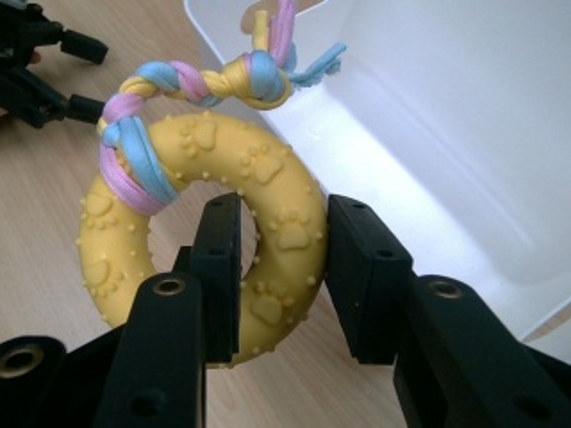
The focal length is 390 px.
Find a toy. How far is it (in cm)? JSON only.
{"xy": [204, 147], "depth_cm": 9.5}
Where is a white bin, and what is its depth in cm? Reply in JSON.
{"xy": [464, 129], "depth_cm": 30.7}
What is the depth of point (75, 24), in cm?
42.4
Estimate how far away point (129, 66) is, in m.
0.395
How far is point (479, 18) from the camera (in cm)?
25.6
